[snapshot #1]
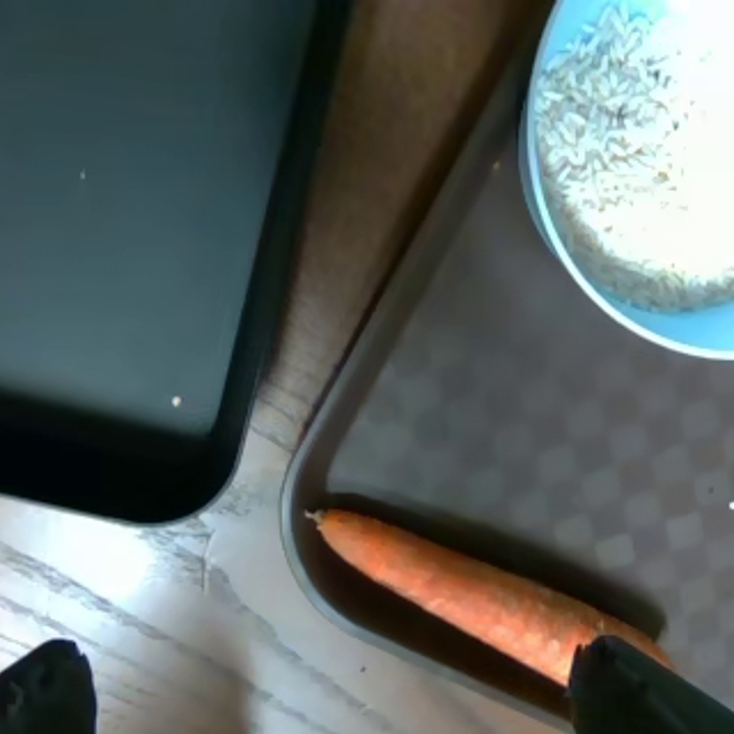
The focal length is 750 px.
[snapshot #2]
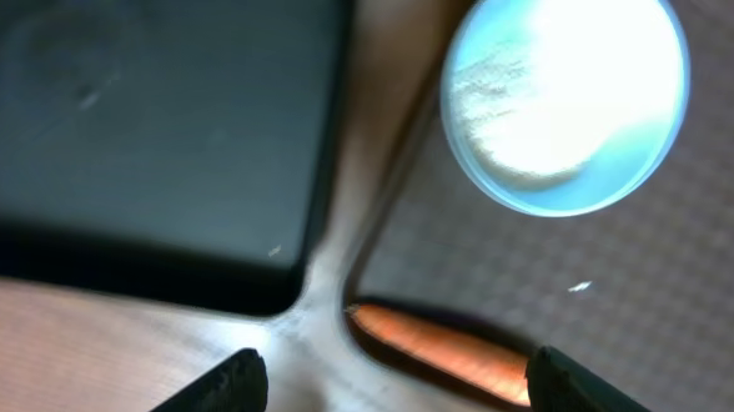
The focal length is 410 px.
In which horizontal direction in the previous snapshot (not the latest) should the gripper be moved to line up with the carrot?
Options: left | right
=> right
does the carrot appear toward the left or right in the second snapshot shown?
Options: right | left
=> right
